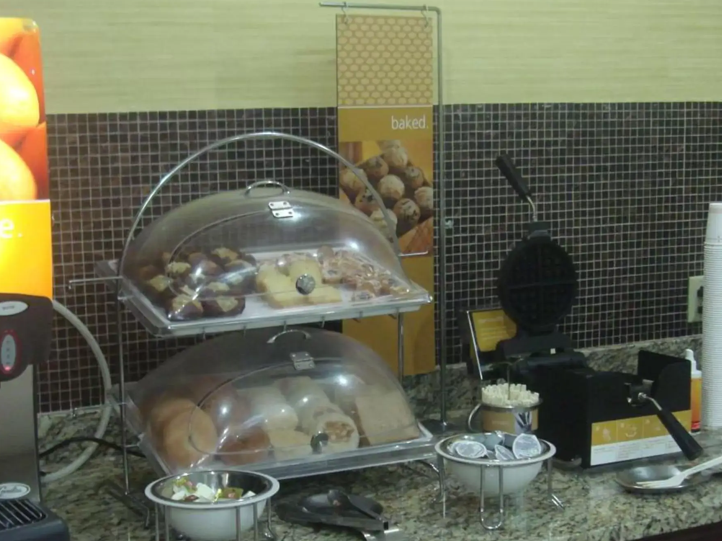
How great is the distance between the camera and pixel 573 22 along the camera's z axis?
8.38 feet

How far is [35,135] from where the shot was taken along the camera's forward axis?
1.56 metres

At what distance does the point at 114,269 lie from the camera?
2.01 meters

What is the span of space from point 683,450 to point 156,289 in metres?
0.95

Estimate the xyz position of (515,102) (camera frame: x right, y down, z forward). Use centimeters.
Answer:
(33, -36, 250)

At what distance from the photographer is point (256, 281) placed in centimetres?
184

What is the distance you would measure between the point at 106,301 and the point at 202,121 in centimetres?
39

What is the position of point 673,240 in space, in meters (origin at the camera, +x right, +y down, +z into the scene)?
(0.74, -0.07, 2.71)

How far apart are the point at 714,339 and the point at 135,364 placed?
3.81ft

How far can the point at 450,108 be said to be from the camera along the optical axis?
2.42 metres

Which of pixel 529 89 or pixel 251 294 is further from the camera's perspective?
pixel 529 89

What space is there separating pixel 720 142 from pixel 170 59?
1.34 m

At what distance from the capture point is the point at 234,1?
2210mm

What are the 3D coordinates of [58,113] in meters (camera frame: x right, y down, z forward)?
(-0.55, -0.29, 2.08)

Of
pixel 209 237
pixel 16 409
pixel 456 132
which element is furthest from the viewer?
pixel 456 132

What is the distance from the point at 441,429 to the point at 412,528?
0.46 metres

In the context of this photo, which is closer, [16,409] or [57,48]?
[16,409]

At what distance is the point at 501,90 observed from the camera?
8.15 feet

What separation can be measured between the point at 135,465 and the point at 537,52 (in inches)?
48.5

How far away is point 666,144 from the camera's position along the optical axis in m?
2.68

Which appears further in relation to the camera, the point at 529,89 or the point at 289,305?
the point at 529,89

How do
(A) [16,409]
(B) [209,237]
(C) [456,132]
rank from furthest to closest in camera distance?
(C) [456,132] → (B) [209,237] → (A) [16,409]

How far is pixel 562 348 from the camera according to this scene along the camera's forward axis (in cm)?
234
